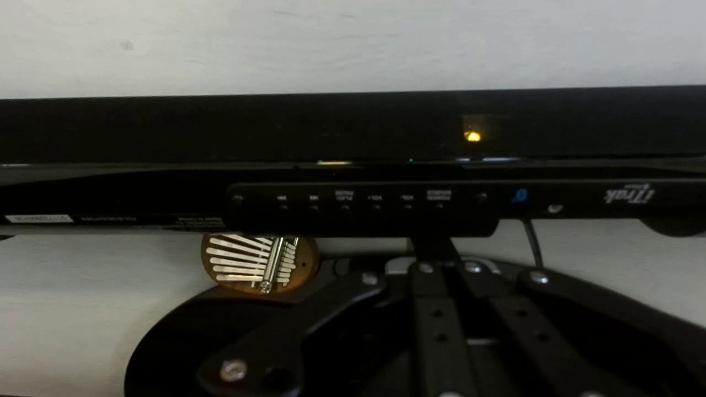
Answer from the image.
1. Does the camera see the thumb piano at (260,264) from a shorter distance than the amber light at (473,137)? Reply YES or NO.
NO
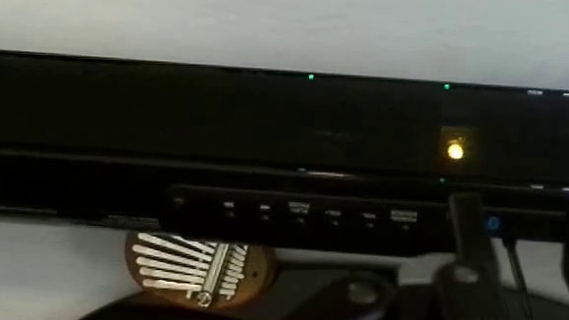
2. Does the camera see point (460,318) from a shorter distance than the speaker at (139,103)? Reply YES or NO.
YES
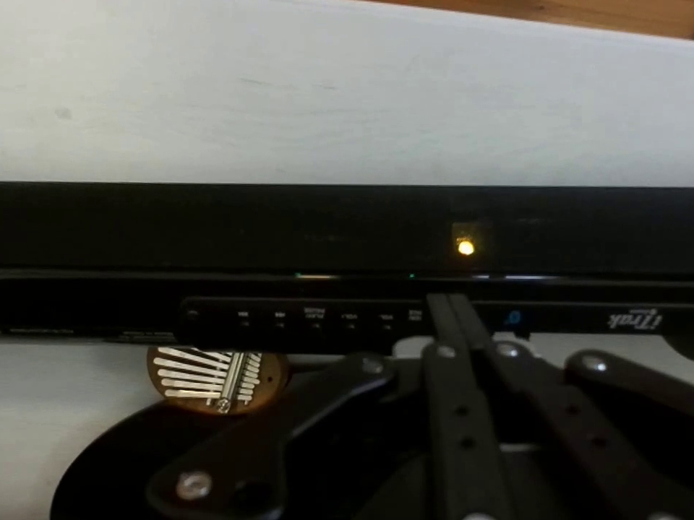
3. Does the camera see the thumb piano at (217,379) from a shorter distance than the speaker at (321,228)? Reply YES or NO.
NO
